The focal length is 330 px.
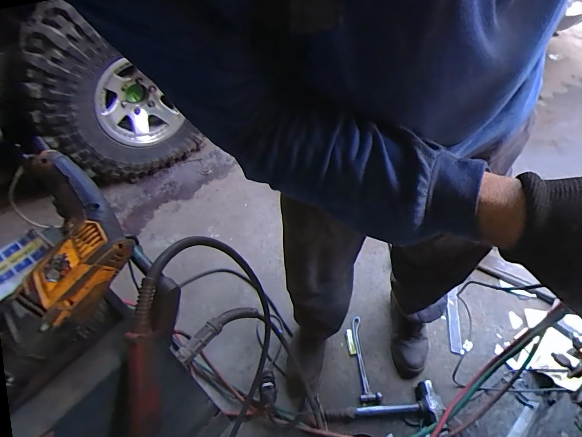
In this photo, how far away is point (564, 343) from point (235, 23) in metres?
1.370

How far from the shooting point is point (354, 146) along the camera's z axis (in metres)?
0.275

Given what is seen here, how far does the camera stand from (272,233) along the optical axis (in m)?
1.511

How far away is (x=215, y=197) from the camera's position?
1.668 metres

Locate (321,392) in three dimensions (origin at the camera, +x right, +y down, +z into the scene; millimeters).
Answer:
(94, 537, 1011)

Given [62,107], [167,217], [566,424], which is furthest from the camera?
[167,217]

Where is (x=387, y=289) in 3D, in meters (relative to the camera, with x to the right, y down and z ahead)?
(0.379, 0.278, 1.281)

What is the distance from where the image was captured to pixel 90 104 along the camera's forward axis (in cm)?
130.6

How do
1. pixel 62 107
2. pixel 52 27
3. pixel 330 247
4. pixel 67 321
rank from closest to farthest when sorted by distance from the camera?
pixel 67 321
pixel 330 247
pixel 52 27
pixel 62 107

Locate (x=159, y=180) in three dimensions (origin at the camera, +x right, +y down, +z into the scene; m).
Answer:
(-0.707, -0.206, 1.768)

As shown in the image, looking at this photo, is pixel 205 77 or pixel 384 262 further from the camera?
pixel 384 262

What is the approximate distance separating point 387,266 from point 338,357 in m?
0.446

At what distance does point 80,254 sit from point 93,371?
0.481ft

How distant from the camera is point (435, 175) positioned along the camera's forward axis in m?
0.244

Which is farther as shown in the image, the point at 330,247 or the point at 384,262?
the point at 384,262

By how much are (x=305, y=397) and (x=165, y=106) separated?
145.2 cm

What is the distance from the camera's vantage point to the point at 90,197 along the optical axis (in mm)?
468

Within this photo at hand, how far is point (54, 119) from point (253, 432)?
1370 millimetres

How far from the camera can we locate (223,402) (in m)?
0.942

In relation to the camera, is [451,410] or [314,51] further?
[451,410]

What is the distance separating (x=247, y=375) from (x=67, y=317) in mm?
730

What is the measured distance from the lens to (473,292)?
1.258 metres

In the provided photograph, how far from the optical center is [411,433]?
932mm
